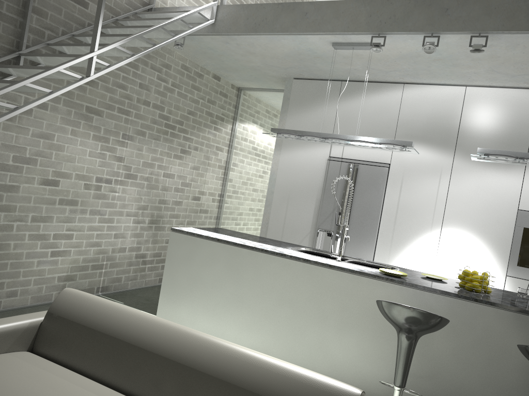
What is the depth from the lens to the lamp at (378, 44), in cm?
401.7
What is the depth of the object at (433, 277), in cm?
385.2
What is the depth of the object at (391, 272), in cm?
360.9
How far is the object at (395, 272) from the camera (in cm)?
360.9
